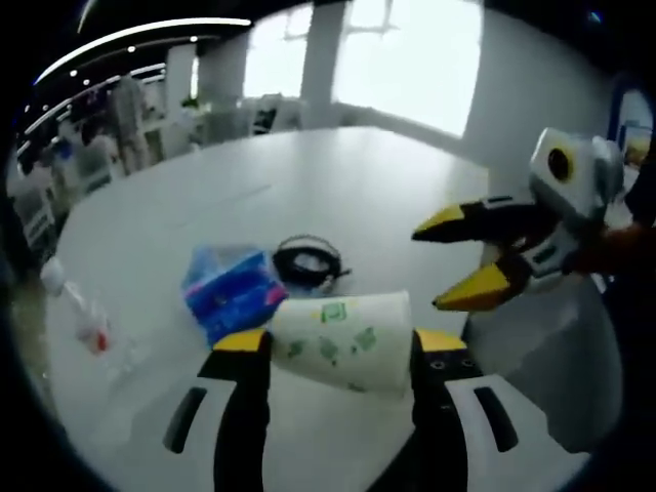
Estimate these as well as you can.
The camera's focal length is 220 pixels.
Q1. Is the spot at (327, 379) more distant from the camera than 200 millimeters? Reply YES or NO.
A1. NO.

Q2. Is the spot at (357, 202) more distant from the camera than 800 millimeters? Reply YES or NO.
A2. NO.

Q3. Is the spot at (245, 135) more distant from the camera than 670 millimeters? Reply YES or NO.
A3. YES.

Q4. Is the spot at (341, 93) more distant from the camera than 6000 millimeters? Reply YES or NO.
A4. NO.

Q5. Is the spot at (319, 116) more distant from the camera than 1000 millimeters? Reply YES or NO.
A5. YES.

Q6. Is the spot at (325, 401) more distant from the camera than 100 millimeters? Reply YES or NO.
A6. YES.

